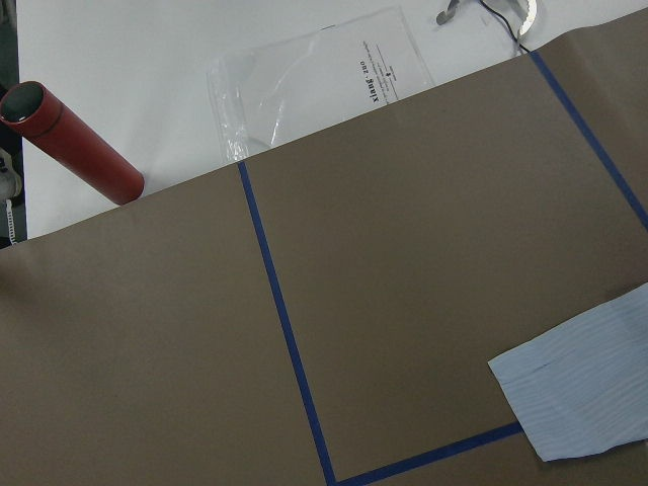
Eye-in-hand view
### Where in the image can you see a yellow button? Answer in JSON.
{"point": null}

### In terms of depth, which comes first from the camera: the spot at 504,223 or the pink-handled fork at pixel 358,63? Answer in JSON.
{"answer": null}

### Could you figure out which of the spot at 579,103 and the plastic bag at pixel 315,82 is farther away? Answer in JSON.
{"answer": "plastic bag at pixel 315,82"}

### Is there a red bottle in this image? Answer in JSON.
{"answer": true}

